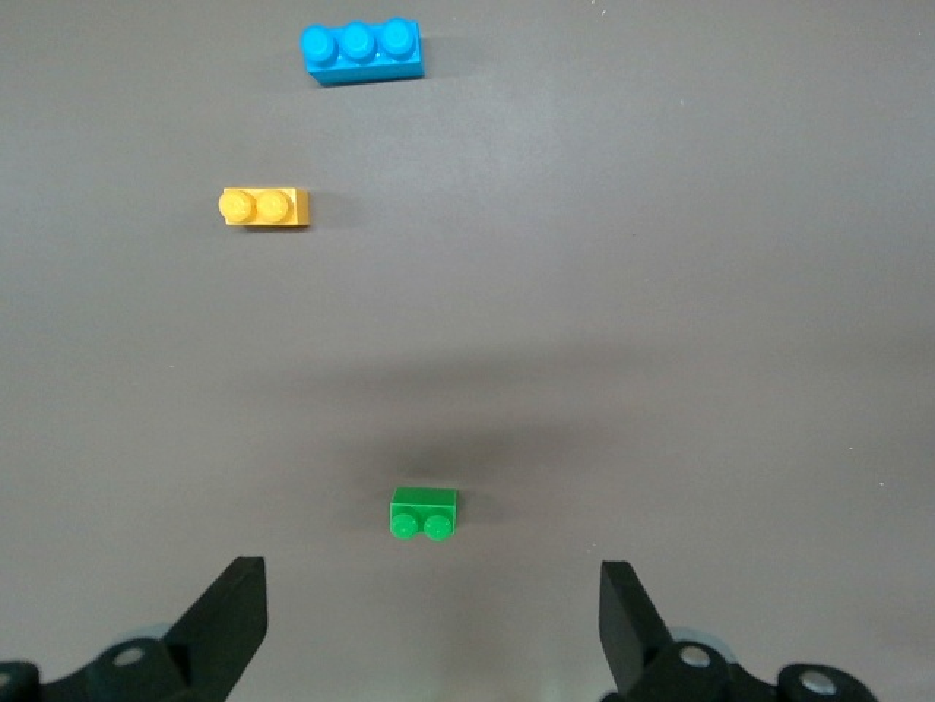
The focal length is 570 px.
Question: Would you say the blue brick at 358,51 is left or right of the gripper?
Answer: Left, no doubt.

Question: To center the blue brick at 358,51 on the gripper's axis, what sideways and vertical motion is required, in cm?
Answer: Shift 7.9 centimeters left and 27.6 centimeters up.

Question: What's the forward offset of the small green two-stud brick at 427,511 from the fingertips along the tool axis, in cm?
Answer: 36.4 centimeters along the approach axis.

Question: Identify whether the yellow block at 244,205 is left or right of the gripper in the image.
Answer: Pretty sure it's left.

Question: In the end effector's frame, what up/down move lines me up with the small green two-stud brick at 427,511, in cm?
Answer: You'd move 11.6 centimeters down.

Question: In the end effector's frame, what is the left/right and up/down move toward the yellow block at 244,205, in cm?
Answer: It's 18.0 centimeters left and 16.1 centimeters up.

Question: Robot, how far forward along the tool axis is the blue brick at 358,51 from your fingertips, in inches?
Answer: Around 11.9 inches forward.

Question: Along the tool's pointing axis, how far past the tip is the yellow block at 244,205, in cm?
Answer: Something like 32.1 centimeters.

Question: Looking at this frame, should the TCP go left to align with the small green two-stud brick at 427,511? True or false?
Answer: True

